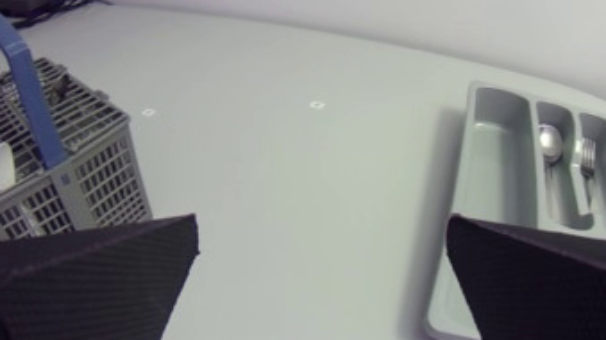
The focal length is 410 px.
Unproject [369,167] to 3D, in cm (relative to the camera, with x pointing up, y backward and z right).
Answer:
(0.3, -45.4, 7.4)

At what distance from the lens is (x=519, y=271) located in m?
0.067

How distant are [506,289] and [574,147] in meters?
0.452

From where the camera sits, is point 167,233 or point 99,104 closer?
point 167,233

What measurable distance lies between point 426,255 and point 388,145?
169 millimetres

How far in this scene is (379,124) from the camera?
0.520 metres

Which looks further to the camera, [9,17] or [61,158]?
[9,17]

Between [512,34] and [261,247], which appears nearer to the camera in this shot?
[261,247]

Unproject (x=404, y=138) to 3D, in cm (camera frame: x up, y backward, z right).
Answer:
(3.8, -49.8, 12.7)

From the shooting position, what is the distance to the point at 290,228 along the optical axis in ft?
1.263

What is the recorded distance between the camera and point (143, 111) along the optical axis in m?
0.534

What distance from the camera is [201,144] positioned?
483 millimetres

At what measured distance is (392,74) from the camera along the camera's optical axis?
635mm

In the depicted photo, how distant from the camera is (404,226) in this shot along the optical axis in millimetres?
386

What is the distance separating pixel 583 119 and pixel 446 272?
1.109ft

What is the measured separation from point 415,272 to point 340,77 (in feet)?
1.190

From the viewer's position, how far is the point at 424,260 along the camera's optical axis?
1.162ft

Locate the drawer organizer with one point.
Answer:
(487, 204)
